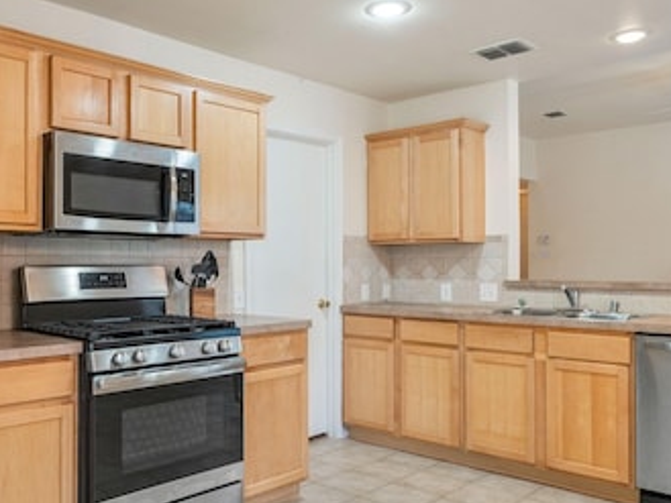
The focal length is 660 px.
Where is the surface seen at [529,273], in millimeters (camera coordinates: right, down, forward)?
(2463, 299, 8898)

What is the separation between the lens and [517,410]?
3838 mm

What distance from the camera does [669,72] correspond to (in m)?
5.41

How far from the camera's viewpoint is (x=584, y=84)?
563cm

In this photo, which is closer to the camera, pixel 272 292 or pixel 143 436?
pixel 143 436

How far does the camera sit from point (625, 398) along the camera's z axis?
348cm

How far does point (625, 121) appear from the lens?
7586 mm

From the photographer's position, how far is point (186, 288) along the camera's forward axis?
11.5 feet

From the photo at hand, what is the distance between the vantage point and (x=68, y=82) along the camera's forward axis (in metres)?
2.68

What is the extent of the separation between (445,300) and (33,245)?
9.62ft

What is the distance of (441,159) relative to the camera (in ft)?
15.0

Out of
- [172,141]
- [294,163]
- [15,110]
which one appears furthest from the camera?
[294,163]

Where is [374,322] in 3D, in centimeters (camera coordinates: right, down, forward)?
(24, 48, 447)

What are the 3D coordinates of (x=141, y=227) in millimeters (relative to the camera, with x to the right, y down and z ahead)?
(-883, -111, 2917)

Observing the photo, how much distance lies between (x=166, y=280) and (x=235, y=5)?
1.41 m

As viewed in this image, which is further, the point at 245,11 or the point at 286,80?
the point at 286,80

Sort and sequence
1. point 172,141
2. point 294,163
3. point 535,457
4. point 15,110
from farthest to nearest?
point 294,163 → point 535,457 → point 172,141 → point 15,110

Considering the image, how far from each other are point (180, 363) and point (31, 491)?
28.9 inches

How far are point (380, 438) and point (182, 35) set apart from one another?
285 cm

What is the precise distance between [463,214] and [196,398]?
96.9 inches

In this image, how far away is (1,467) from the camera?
2.16 meters

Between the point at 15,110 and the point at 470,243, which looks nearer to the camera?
the point at 15,110

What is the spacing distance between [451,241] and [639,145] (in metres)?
4.48
